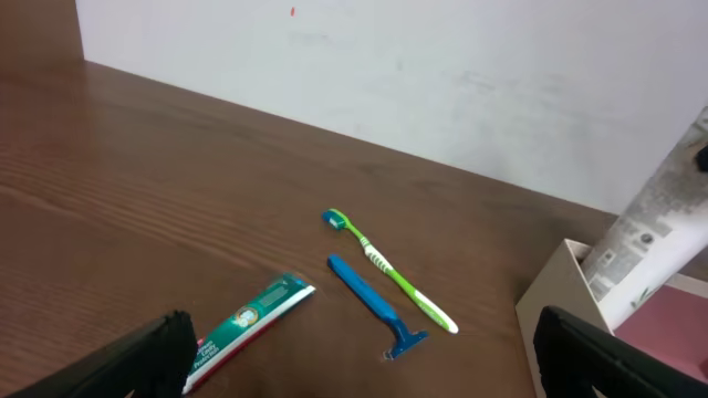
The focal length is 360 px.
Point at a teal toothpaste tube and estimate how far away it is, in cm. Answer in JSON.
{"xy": [289, 291], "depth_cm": 29.6}
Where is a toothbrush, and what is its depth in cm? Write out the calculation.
Position in the image: (335, 219)
Edge pixels: (327, 211), (457, 331)
Span in pixels = √((457 - 327)² + (331 - 211)²) = 177 px
True span ≈ 18.3 cm
Distance = focal length · true span / span in pixels = 360 · 18.3 / 177 = 37.2 cm
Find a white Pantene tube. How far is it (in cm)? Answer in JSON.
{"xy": [655, 238], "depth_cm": 24.6}
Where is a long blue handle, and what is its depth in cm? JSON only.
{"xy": [379, 307], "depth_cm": 30.0}
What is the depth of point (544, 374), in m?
0.091
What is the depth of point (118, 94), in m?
0.547
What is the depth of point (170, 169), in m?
0.417
